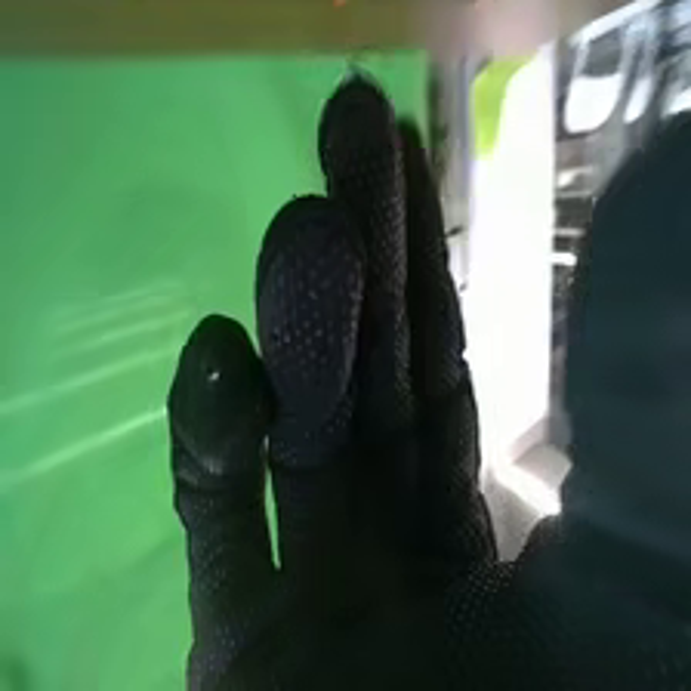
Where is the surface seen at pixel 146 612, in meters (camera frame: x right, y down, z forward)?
(-0.668, 0.500, 1.142)

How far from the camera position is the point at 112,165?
0.91m

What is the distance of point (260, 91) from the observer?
42.45 inches

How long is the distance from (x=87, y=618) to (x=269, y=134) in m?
1.01

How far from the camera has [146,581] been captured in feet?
3.72

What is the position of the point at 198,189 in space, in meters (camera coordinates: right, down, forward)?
(-0.442, -0.255, 1.023)

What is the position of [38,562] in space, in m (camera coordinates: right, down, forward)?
(-0.885, 0.353, 0.986)

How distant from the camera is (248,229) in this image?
1116mm

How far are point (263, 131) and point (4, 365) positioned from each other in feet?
2.56

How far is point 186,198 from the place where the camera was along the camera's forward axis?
101.0 centimetres

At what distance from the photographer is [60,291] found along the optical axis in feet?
3.03

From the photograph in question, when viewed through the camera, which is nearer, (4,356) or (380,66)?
(4,356)

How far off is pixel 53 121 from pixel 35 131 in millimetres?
41

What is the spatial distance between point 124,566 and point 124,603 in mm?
72

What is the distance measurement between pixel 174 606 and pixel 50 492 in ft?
1.39

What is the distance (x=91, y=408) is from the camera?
38.99 inches

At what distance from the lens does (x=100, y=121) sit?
2.895 feet

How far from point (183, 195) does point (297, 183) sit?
358mm

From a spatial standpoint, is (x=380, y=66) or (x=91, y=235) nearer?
(x=91, y=235)

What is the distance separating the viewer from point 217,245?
107.5cm
